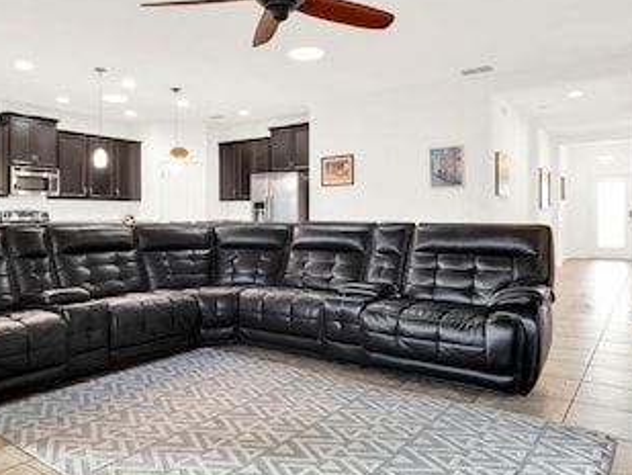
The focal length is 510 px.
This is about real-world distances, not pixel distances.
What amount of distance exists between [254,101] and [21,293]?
483 cm

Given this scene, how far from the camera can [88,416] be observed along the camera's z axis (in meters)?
2.63

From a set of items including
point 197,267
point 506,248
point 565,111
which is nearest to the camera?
point 506,248

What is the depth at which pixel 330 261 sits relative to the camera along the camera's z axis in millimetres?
4413

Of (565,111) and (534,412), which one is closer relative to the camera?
(534,412)

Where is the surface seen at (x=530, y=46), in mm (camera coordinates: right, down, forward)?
(2096, -1915, 5284)

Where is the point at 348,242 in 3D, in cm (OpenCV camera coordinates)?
(25, 4, 440)

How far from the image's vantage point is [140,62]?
5.35 meters

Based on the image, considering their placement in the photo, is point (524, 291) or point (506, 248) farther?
point (506, 248)

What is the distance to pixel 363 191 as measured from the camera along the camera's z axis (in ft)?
23.6

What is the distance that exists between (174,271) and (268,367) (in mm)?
1414

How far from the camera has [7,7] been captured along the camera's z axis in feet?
12.4

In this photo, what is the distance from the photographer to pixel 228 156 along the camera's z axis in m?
9.18

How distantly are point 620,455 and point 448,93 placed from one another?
4987 mm

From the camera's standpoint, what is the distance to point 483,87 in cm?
633

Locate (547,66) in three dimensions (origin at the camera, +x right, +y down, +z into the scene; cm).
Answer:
(259, -196, 607)

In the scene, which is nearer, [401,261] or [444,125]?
[401,261]

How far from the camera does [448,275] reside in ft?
12.8

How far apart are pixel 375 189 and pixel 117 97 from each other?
12.5 feet

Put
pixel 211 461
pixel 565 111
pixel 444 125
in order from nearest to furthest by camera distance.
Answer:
pixel 211 461 → pixel 444 125 → pixel 565 111

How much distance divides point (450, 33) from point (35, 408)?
14.7 feet

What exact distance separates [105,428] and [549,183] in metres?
9.82

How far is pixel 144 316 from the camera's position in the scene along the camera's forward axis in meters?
3.54
